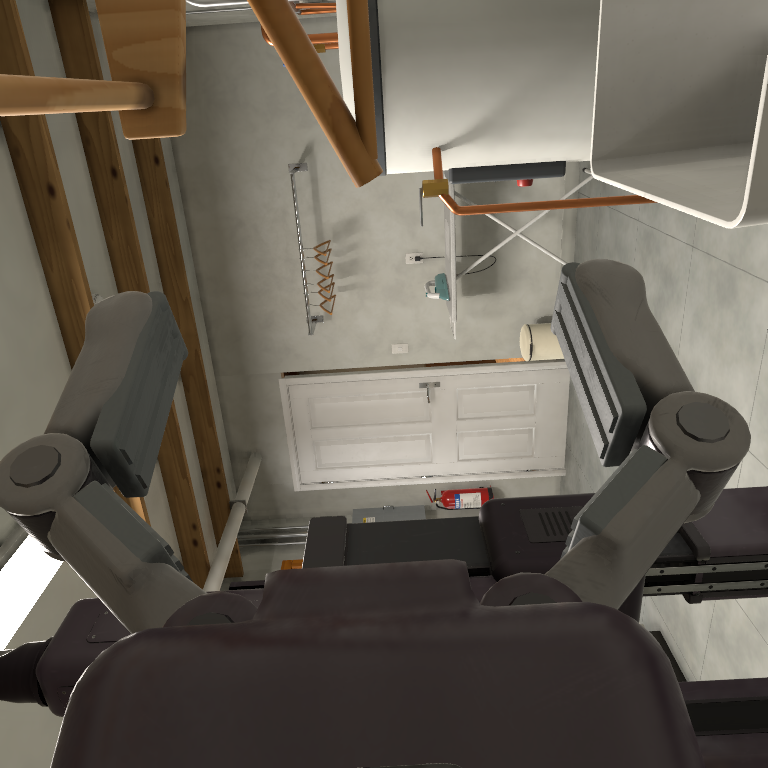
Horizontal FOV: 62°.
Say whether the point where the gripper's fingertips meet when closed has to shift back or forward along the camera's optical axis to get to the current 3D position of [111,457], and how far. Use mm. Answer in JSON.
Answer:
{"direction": "back", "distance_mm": 25}

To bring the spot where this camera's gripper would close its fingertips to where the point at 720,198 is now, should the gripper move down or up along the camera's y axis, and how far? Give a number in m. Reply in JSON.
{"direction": "up", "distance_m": 0.233}

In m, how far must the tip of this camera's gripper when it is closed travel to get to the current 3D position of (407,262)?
4.255

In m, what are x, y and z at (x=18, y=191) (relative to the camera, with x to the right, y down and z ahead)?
(-1.304, -0.687, 2.283)

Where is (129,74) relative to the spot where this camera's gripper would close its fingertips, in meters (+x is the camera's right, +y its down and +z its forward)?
(-0.185, -0.215, 0.355)

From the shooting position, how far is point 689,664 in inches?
113.86

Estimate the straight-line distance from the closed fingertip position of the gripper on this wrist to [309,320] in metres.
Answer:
4.065

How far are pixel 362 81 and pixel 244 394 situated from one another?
4511 mm

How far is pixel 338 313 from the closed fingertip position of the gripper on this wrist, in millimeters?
4363

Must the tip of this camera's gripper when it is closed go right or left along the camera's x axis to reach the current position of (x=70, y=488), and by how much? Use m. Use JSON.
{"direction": "left", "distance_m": 0.039}

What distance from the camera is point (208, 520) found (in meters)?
4.275

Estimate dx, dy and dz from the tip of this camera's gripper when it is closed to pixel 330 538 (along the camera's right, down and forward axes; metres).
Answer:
(-0.063, 0.206, 0.675)

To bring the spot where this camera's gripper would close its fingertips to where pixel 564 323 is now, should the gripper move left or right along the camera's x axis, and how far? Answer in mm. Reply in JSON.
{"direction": "right", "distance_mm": 36}

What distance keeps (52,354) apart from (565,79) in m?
2.042

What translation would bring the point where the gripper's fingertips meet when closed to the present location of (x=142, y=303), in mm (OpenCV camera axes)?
(-38, 1, -9)

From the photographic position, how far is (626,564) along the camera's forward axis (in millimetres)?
78

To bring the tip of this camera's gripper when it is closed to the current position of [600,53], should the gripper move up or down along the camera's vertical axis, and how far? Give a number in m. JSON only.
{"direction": "up", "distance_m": 0.566}

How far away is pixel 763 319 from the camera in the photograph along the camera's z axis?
215.4cm

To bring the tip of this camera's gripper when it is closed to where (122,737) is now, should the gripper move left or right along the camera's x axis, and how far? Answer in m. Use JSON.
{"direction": "left", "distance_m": 0.018}

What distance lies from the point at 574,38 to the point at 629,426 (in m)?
1.494
